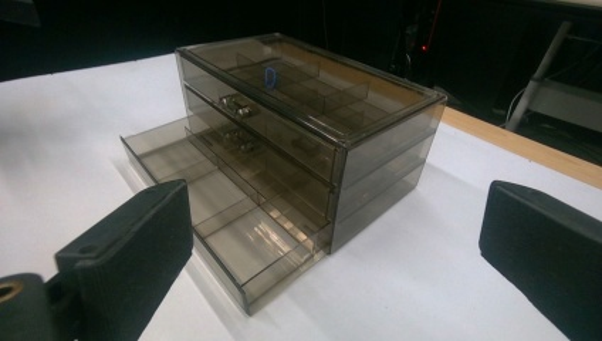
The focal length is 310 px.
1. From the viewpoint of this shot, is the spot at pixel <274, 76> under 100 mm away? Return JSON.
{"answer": false}
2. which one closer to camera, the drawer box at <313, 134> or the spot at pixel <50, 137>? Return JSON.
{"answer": "drawer box at <313, 134>"}
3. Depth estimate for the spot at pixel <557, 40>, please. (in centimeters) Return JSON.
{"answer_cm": 124.4}
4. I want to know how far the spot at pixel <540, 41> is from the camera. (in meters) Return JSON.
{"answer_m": 1.425}
